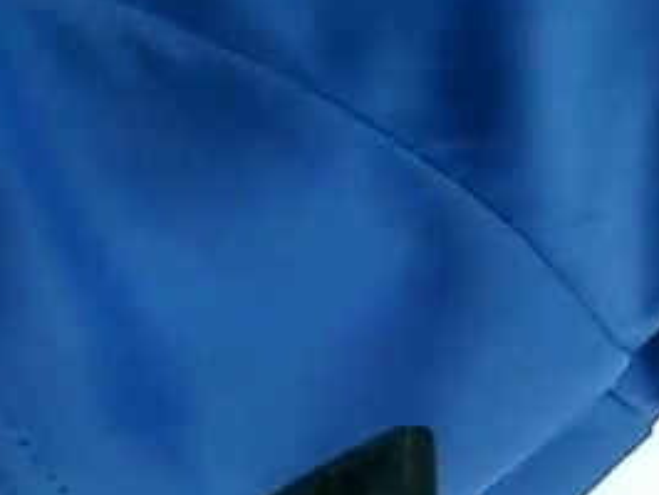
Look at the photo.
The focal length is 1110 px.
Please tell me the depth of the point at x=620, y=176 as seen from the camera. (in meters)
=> It's roughly 0.179 m from the lens.
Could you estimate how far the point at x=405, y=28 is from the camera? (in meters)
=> Approximately 0.176 m.
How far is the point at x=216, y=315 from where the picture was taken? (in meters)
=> Approximately 0.173 m.
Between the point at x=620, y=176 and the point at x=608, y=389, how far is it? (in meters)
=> That's roughly 0.038 m.
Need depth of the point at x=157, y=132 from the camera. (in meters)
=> About 0.170 m from the camera.
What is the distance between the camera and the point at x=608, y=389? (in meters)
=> It's 0.188 m away.
